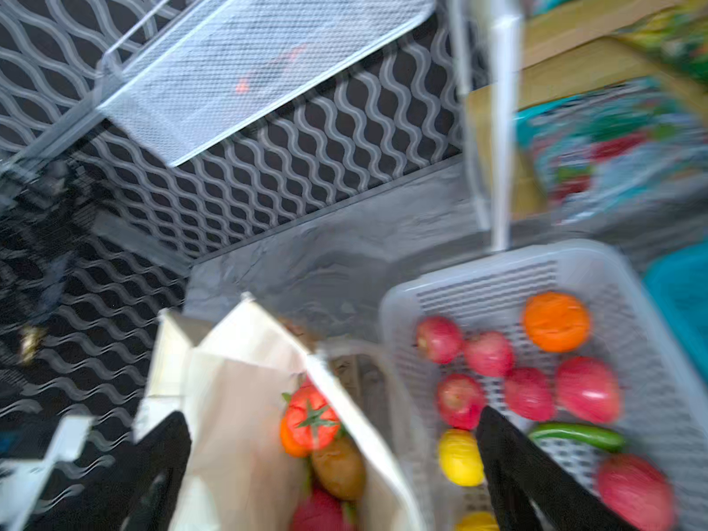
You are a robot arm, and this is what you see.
- TCP approach offset of the grocery bag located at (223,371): 19.6cm
- fingertip-to-red tomato located at (312,417) distance: 33.4cm
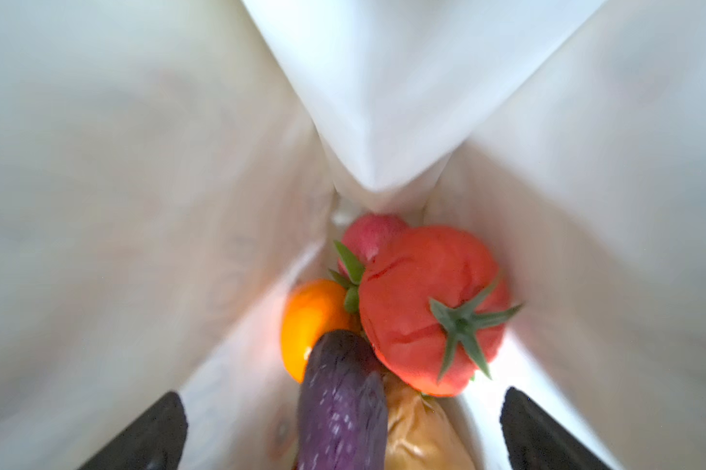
- TCP approach offset of the tomato located at (313,315): 8.3cm
- fingertip-to-purple eggplant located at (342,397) distance: 5.2cm
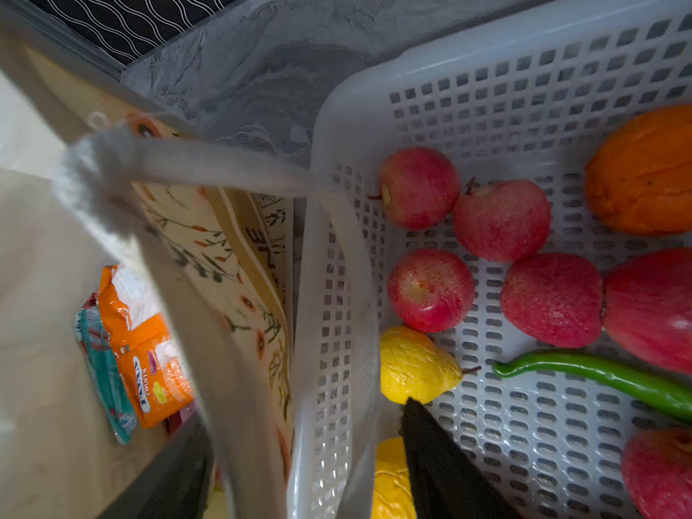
- TCP approach offset of the orange packet: 10.8cm
- fingertip-to-pink-red fruit located at (431,280) distance: 14.0cm
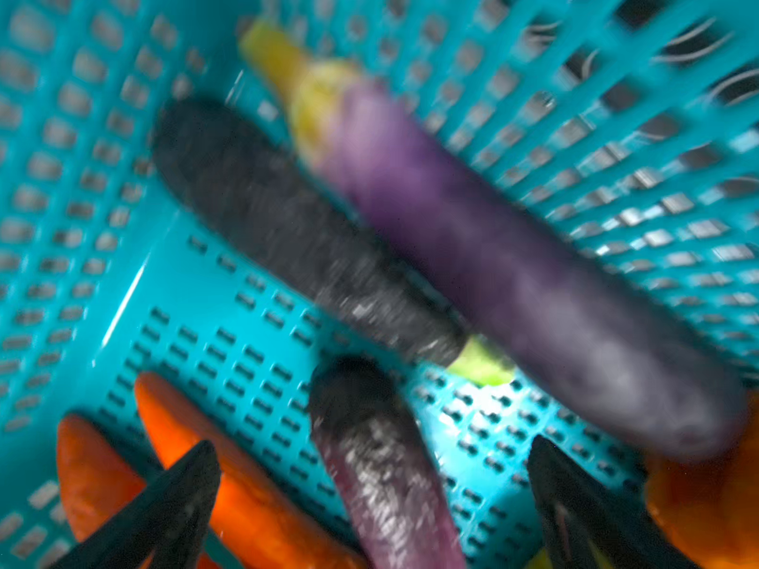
- TCP approach offset of the teal basket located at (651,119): 1.4cm
- fingertip-to-orange carrot located at (262,526) distance: 7.2cm
